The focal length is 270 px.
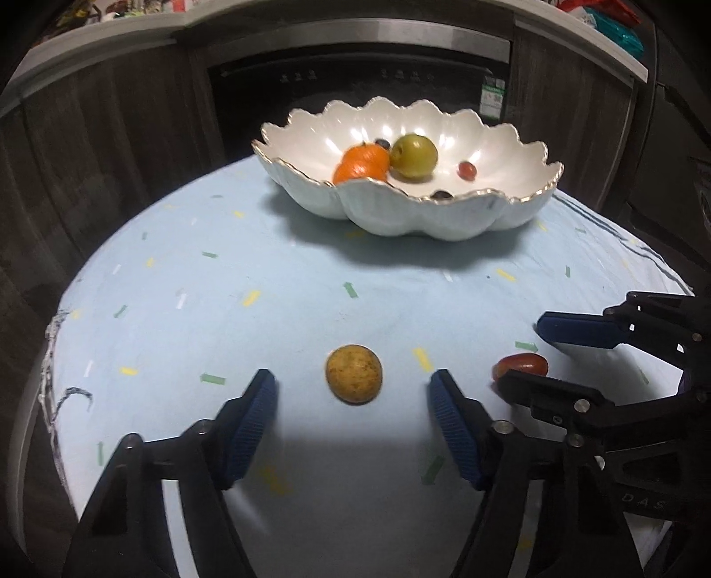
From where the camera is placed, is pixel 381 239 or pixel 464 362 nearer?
pixel 464 362

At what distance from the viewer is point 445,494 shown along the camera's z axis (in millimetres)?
92

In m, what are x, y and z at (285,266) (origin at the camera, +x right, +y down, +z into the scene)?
(-0.044, -0.025, 0.185)

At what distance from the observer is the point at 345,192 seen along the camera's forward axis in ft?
0.45

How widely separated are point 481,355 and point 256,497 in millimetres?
133

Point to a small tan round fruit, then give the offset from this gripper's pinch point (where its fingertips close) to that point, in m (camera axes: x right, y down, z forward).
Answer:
(353,374), offset (0.002, -0.005, -0.017)

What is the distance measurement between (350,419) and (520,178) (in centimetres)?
26.6

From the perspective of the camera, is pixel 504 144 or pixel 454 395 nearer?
pixel 454 395

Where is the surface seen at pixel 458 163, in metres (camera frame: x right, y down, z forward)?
(0.130, -0.167, 0.277)

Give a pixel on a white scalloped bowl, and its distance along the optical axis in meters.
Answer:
[445, 216], 0.139 meters

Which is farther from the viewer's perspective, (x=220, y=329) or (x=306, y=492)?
(x=220, y=329)

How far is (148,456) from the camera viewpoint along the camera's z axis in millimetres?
55

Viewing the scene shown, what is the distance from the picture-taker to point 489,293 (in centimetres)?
16.3

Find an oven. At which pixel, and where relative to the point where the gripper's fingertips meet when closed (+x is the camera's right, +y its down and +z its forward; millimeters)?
(356,85), offset (12, -431, 249)

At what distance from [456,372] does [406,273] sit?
0.245ft

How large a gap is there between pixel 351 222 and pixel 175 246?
0.16 metres

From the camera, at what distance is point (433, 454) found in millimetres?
105

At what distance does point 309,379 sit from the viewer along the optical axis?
131mm

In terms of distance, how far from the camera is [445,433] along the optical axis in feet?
0.31

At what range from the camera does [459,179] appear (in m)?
0.25

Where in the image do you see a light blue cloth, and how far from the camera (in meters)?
[249,249], 0.199 meters
